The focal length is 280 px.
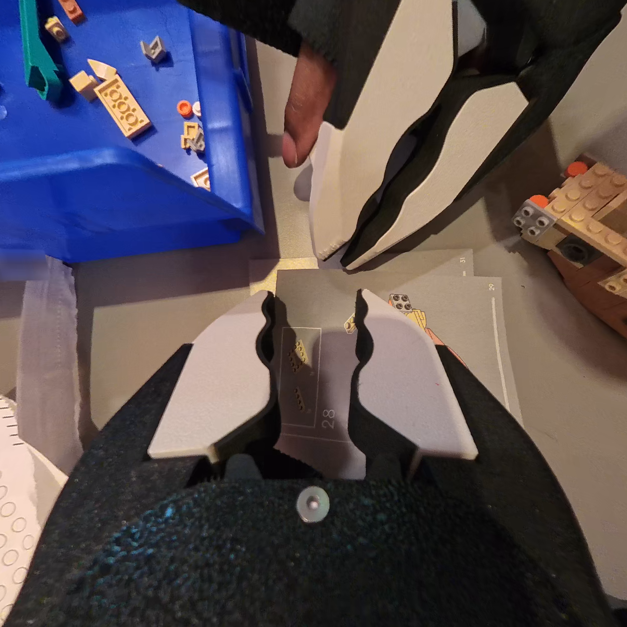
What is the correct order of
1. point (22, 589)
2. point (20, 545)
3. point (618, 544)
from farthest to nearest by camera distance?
point (618, 544) > point (20, 545) > point (22, 589)

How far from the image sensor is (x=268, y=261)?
159mm

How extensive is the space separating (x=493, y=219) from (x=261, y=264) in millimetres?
136

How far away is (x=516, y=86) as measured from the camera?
98 millimetres

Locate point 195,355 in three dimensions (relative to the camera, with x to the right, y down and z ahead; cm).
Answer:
(-3.7, 1.4, 8.7)

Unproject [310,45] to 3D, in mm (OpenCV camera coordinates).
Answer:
(-1, -91, 96)

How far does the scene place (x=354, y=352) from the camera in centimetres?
15.6

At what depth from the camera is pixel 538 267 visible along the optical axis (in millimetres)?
156

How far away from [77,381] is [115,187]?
0.468ft

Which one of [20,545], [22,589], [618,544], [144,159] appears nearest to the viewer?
[22,589]

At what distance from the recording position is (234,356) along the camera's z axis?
0.286 ft

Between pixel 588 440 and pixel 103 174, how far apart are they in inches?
9.65

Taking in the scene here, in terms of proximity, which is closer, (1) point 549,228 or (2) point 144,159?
(2) point 144,159

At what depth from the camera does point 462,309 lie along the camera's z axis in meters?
0.16

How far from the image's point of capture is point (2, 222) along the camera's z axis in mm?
88

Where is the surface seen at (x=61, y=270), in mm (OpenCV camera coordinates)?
(-135, -22, 150)

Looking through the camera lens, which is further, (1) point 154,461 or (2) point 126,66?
(2) point 126,66

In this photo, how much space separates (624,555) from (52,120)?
0.41 metres

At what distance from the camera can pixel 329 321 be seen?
0.514 feet

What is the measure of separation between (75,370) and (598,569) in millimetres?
317

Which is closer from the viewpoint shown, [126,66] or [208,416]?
[208,416]

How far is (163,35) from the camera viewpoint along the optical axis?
16.4 cm

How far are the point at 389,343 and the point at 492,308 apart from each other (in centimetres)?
10.1
